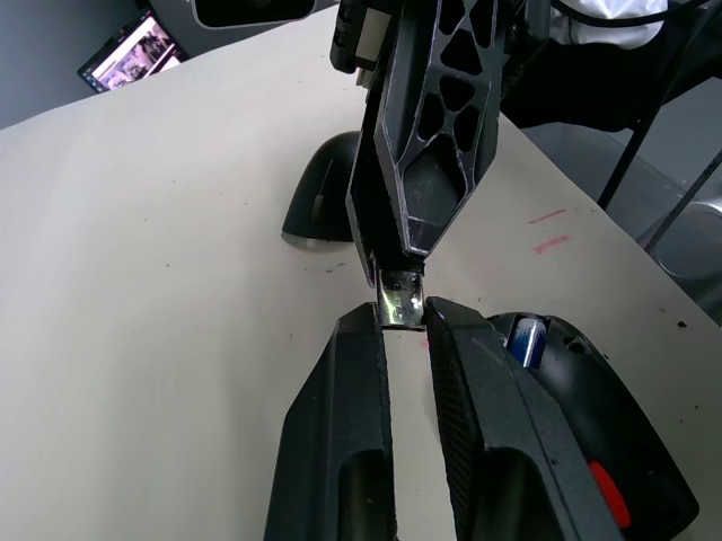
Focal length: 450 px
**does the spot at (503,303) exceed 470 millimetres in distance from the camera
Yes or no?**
no

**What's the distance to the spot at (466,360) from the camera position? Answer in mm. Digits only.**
72

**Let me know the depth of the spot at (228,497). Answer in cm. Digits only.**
20.2

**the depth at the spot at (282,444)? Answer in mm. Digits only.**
65

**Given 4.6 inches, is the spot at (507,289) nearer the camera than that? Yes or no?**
no

